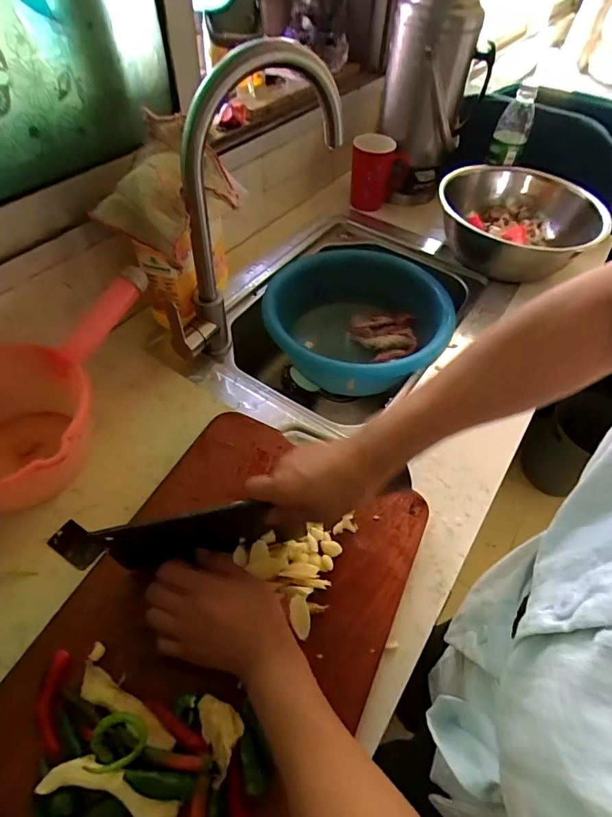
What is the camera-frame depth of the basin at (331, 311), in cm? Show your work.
Edges: (261, 318), (455, 318)
Actual size across the line of sight ~ 34.8 cm
Size in pixels = 455 - 261 = 194 px
Focal length ~ 430 px
Depth = focal length * actual size / size in pixels = 430 * 34.8 / 194 = 77.1 cm
